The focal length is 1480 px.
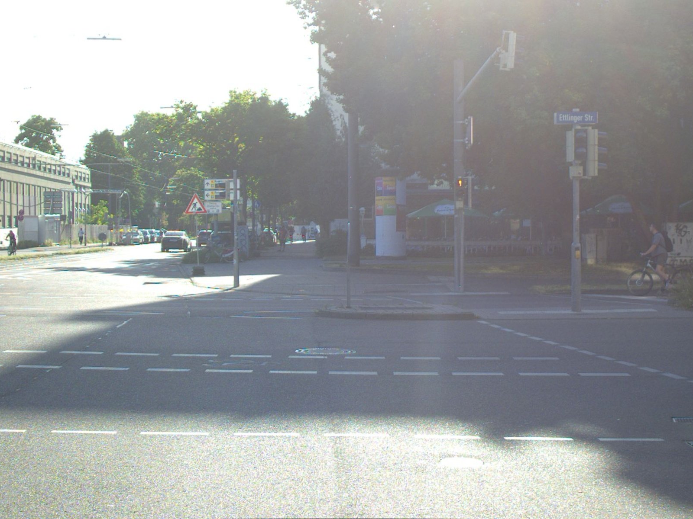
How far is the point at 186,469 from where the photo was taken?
9905 millimetres

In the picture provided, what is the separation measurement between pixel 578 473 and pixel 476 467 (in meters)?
0.72

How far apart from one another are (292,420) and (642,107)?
3218 centimetres

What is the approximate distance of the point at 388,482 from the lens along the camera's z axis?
948 centimetres

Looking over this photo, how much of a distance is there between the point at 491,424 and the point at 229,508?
14.2 feet

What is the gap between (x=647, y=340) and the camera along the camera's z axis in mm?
20510

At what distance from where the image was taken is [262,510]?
27.7ft

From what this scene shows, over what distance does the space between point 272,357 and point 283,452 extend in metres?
7.55

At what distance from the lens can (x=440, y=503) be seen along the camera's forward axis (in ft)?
29.0

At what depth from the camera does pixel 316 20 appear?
52459mm

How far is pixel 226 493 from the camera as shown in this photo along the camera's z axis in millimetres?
9024

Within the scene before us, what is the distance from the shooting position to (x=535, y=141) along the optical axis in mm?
44582

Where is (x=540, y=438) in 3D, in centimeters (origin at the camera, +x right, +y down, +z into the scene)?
(152, 139, 1163)

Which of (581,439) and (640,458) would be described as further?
(581,439)

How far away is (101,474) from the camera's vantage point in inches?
373

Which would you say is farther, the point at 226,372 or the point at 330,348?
the point at 330,348

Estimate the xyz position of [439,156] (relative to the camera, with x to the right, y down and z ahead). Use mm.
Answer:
(2928, -3209, 46508)

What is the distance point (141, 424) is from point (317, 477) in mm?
2817

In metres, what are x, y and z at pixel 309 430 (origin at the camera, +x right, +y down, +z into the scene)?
(-0.29, 1.36, 11.79)

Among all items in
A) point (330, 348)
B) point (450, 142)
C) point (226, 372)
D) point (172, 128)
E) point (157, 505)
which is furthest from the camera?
point (172, 128)

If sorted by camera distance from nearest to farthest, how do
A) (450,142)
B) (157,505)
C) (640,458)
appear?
(157,505) < (640,458) < (450,142)

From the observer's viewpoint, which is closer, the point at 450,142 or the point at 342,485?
the point at 342,485

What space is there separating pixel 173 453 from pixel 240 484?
130 centimetres
